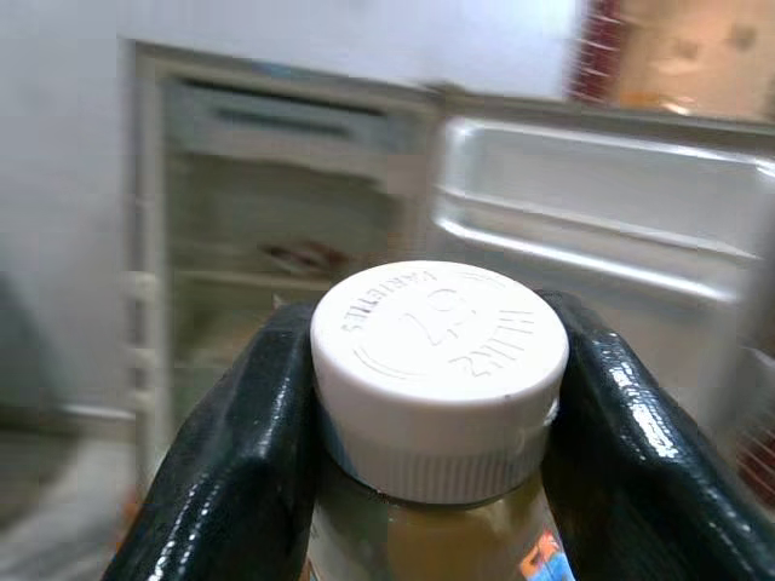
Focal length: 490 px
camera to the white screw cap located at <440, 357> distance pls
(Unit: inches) 2.6in
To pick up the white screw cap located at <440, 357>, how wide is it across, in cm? 3.2cm
